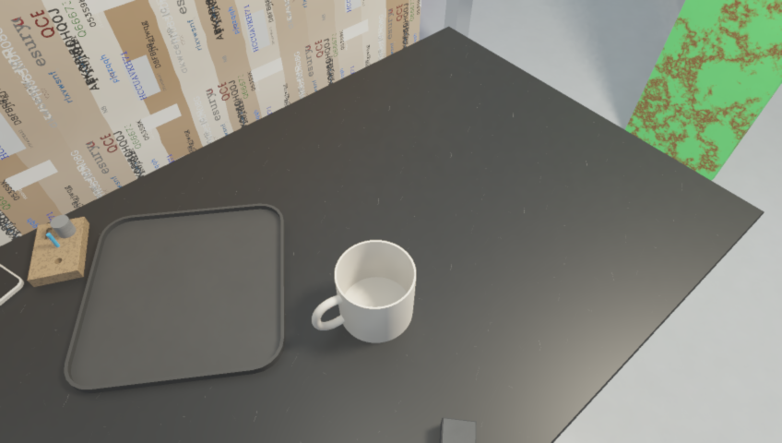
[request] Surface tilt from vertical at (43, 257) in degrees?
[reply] ~90 degrees
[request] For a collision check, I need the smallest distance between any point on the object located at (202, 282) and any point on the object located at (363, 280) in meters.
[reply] ~0.05 m
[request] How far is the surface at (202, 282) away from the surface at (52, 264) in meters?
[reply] ~0.20 m
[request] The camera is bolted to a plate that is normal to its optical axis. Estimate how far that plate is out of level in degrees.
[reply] ~39 degrees
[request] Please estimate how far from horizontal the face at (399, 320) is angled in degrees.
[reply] ~89 degrees
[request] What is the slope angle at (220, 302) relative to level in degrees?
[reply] ~0 degrees
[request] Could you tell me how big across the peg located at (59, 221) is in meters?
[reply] ~0.02 m
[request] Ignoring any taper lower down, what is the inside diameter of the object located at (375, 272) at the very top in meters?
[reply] ~0.09 m
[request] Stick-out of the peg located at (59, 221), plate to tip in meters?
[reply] ~0.02 m
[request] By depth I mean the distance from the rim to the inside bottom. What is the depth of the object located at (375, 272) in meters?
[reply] ~0.08 m
